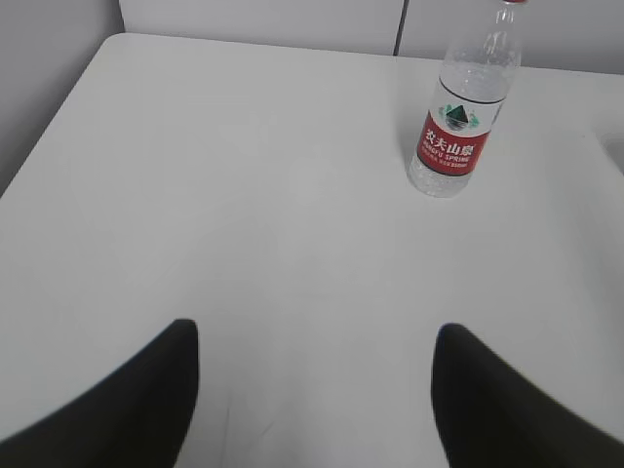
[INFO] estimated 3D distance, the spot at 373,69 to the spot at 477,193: 24 cm.
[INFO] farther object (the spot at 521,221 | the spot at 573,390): The spot at 521,221.
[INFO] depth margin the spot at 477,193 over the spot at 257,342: 13 cm.
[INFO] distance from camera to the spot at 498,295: 40 cm.
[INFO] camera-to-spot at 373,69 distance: 64 cm.
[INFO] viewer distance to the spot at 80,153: 49 cm.
